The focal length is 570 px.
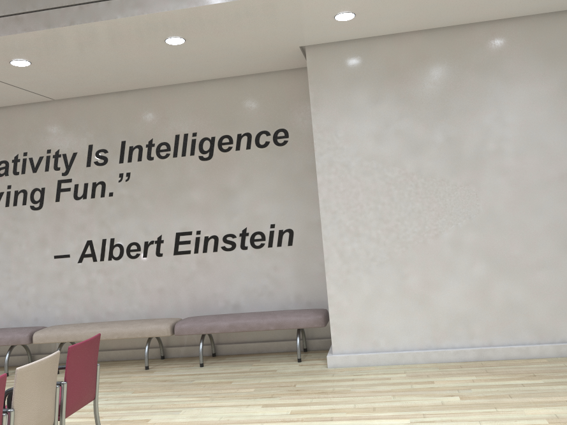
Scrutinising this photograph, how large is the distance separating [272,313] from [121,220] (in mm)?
2397

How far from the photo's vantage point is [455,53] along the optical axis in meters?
5.91

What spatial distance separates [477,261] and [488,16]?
2.50m

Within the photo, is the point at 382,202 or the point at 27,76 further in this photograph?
the point at 27,76

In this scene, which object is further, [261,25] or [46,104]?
[46,104]

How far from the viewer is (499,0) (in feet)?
17.2

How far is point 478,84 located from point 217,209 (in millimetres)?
3443

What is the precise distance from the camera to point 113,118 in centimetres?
751

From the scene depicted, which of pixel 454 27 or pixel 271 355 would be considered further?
pixel 271 355

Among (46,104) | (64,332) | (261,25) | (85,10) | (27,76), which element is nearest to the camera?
(85,10)

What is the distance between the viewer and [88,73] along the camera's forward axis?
651 cm

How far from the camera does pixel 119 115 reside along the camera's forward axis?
24.6 feet

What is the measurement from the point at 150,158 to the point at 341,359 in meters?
3.55

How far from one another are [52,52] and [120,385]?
11.6 ft

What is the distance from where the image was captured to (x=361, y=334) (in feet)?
20.0

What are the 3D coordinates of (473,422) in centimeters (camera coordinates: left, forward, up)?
(-143, 420, -157)

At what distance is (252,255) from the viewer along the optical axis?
7.17 metres

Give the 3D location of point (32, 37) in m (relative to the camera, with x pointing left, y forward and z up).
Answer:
(2.29, 5.23, 1.60)

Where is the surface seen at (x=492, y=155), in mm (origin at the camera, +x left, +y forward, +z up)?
(-2173, 5847, 598)

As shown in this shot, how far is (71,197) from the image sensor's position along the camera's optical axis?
300 inches

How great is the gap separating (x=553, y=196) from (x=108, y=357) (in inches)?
226

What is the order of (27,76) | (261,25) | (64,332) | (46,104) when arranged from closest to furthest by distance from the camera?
(261,25)
(27,76)
(64,332)
(46,104)

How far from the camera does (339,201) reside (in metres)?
6.13
